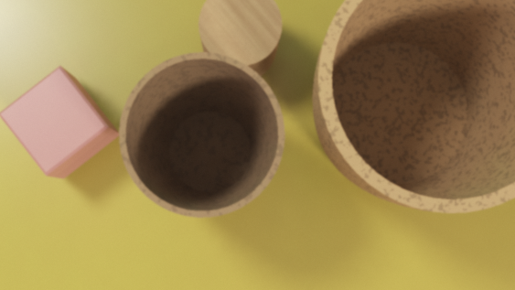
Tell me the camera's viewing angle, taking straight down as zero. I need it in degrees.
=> 5 deg
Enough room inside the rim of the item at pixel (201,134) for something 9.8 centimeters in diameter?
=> no
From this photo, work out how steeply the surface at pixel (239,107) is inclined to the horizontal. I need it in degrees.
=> 81 deg
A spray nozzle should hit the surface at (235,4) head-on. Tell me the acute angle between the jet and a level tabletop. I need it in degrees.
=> 90 deg
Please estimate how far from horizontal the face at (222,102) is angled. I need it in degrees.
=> 80 deg
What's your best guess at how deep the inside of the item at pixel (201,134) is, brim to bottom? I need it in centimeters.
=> 7.1 centimeters
